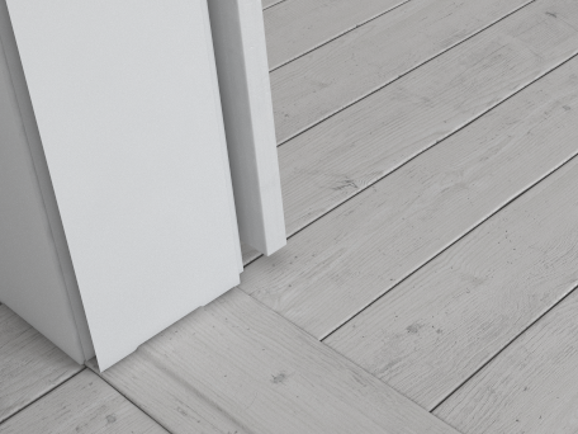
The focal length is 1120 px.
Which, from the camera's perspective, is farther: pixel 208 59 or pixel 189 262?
pixel 189 262

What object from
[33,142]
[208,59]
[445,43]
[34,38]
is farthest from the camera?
[445,43]

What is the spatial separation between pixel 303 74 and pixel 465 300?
0.61 m

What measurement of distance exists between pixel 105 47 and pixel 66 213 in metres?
0.18

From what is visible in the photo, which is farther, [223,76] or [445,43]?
[445,43]

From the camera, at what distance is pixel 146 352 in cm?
134

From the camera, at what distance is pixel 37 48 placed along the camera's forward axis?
1.08m

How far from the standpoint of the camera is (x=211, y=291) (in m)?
1.40

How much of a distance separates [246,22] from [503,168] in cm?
51

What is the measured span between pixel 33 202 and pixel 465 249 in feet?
1.81

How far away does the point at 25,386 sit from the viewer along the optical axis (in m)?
1.32

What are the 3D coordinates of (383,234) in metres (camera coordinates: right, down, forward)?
(0.13, 0.02, 1.49)

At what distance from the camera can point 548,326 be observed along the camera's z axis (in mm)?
1316

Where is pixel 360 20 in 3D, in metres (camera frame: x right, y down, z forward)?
(0.13, -0.35, 1.98)

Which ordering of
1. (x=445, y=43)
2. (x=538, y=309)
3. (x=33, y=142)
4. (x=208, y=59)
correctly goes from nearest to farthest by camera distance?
(x=33, y=142) → (x=208, y=59) → (x=538, y=309) → (x=445, y=43)

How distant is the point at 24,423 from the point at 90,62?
16.3 inches

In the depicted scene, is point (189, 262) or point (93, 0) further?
point (189, 262)

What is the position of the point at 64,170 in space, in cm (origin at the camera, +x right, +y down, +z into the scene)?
(-23, -5, 117)

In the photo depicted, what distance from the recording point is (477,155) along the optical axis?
1618mm

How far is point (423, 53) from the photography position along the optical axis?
6.13 ft

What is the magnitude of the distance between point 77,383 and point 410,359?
38cm

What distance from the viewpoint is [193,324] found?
4.49ft

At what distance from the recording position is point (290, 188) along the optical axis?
159 centimetres
